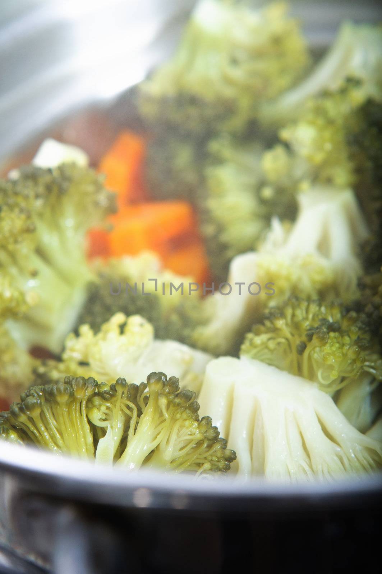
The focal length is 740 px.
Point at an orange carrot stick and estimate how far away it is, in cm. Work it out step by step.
Location: (125, 167)
Edges: (123, 204), (125, 131)
Apparent size = √((125 - 123)² + (204 - 131)²) = 73 px
Actual size ≈ 2.4 cm
Depth = focal length × actual size / apparent size = 740 × 2.4 / 73 = 24.3 cm
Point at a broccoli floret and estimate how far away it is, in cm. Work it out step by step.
Location: (290, 268)
Edges: (195, 346), (359, 209)
Apparent size = √((359 - 195)² + (346 - 209)²) = 214 px
Actual size ≈ 5.9 cm
Depth = focal length × actual size / apparent size = 740 × 5.9 / 214 = 20.4 cm
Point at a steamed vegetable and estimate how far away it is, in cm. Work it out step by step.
Location: (125, 354)
Edges: (42, 363), (211, 357)
Apparent size = √((211 - 42)² + (363 - 357)²) = 169 px
Actual size ≈ 4.3 cm
Depth = focal length × actual size / apparent size = 740 × 4.3 / 169 = 18.8 cm
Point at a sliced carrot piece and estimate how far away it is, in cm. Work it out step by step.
Location: (150, 225)
Edges: (109, 239), (193, 213)
Apparent size = √((193 - 109)² + (239 - 213)²) = 88 px
Actual size ≈ 2.7 cm
Depth = focal length × actual size / apparent size = 740 × 2.7 / 88 = 22.7 cm
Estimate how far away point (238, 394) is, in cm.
18.0
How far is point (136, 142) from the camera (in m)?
0.250
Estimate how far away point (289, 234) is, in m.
0.216
